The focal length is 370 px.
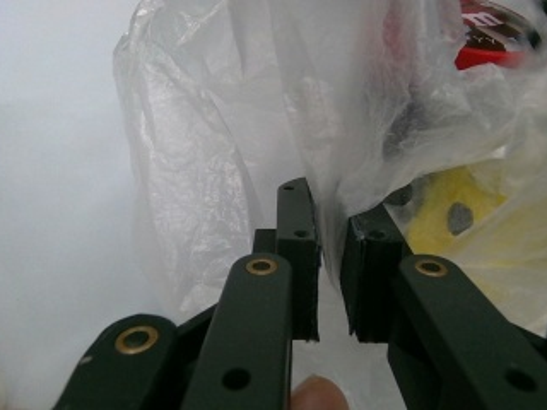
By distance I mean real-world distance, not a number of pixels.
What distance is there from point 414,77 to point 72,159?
0.147 metres

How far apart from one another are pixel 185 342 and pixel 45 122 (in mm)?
170

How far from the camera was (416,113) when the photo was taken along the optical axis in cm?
10.9

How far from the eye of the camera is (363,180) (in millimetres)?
101

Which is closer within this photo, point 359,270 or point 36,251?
point 359,270

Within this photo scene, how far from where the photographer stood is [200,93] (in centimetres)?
15.8

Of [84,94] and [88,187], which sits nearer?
[88,187]

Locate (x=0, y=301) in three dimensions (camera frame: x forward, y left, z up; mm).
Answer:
(123, 89, -32)

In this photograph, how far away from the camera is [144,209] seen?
0.469 ft

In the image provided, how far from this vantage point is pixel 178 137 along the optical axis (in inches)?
5.76

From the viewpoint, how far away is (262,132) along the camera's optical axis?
143mm

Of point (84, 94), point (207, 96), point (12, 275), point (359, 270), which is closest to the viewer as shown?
point (359, 270)

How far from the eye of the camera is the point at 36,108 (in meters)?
0.193

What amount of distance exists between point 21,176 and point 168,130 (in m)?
0.069

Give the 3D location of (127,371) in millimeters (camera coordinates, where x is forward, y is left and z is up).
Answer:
(53, 21, -24)

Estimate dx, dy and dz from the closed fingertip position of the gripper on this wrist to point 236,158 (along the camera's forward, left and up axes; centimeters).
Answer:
(2.5, 2.7, 1.9)

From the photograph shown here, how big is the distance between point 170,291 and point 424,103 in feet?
0.313

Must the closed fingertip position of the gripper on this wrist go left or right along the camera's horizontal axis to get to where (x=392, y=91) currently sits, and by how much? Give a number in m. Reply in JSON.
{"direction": "right", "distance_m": 0.022}

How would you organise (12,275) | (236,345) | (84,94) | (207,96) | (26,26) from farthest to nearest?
1. (26,26)
2. (84,94)
3. (207,96)
4. (12,275)
5. (236,345)

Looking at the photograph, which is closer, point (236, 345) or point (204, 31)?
point (236, 345)

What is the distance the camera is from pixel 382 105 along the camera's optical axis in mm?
110

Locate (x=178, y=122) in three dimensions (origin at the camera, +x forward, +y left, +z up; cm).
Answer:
(15.0, 3.8, 3.3)

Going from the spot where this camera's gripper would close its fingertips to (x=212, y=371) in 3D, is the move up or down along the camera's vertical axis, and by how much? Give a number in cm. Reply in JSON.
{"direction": "down", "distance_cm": 2.1}

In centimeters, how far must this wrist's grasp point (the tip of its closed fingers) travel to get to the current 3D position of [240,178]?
3.4

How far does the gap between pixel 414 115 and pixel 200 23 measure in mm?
108

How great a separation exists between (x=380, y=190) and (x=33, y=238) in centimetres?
12.6

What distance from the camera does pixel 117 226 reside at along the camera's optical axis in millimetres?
146
